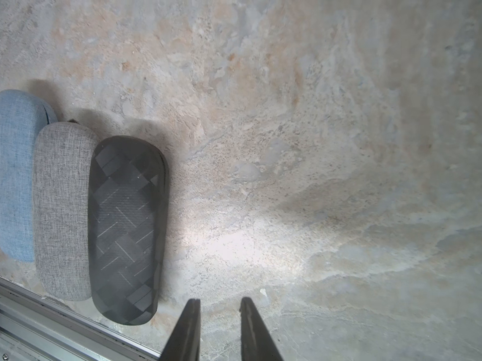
the black case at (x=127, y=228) observed depth ... 15.7 cm.
